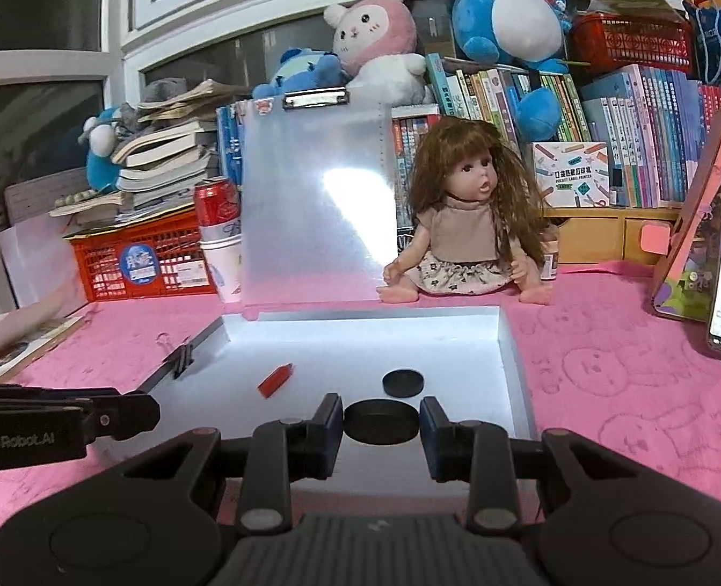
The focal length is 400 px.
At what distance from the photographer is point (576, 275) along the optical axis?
50.9 centimetres

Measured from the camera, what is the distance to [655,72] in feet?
1.409

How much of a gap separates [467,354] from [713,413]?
22.7cm

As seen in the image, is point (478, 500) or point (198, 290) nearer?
point (478, 500)

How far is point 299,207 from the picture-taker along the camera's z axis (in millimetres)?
556

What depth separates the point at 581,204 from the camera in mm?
511

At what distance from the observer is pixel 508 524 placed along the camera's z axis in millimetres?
53

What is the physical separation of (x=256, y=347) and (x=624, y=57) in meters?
0.677

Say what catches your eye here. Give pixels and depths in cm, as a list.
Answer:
- flatter black round lid (380, 417): 14.8 cm
- flat black round lid (402, 382): 31.3 cm
- shallow white tray (363, 318): 39.7 cm

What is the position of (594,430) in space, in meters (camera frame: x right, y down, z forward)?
(0.163, 0.095, 0.234)

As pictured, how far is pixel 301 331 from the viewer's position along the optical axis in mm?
411

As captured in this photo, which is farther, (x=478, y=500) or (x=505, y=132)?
(x=505, y=132)

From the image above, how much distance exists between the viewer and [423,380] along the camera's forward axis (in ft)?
1.030

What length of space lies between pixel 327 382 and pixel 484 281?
0.267 meters

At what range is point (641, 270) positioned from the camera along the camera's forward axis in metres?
0.472

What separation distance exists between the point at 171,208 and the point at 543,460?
63.6 cm

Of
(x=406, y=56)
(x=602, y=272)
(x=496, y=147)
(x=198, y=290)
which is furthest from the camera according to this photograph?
(x=198, y=290)

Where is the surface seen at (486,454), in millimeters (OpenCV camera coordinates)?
(26, 34, 76)
